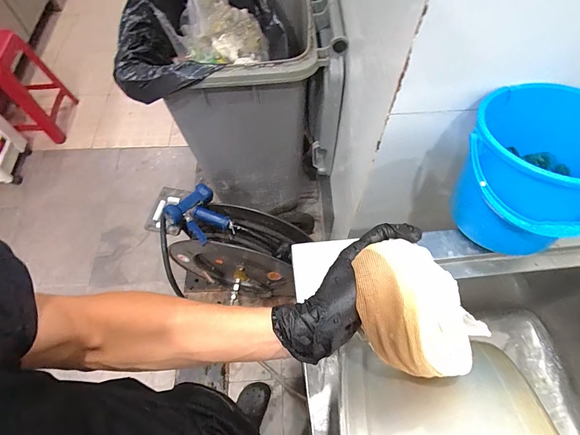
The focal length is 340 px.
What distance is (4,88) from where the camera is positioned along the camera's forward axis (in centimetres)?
148.5

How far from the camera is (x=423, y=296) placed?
0.987ft

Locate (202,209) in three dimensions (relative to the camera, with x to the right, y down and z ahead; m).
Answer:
(-0.247, -0.023, 0.957)

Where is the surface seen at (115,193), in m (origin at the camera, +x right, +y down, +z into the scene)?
(-0.832, -0.112, 1.616)

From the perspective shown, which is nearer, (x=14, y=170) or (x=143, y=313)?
(x=143, y=313)

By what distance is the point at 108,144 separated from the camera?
1.805 meters

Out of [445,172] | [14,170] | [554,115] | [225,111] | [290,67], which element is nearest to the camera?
[554,115]

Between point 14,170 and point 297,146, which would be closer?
point 297,146

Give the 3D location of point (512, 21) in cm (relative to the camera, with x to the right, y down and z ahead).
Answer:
(25.0, -22.1, 38.2)

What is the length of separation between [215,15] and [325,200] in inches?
33.89

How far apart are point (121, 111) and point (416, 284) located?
6.065 feet

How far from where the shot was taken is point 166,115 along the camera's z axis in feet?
5.379

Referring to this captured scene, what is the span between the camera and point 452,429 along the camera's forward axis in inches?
11.26

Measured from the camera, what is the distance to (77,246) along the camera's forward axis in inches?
59.66

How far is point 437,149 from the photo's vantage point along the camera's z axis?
574 millimetres

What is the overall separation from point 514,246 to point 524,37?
0.289m

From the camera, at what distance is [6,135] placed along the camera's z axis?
4.903ft

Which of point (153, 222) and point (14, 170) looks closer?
point (153, 222)

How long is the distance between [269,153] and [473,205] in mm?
686

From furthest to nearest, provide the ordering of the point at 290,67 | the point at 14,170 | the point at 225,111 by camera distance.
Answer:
the point at 14,170 → the point at 225,111 → the point at 290,67

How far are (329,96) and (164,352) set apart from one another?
0.745 meters

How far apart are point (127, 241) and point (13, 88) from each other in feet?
2.788

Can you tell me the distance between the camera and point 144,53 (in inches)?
29.95
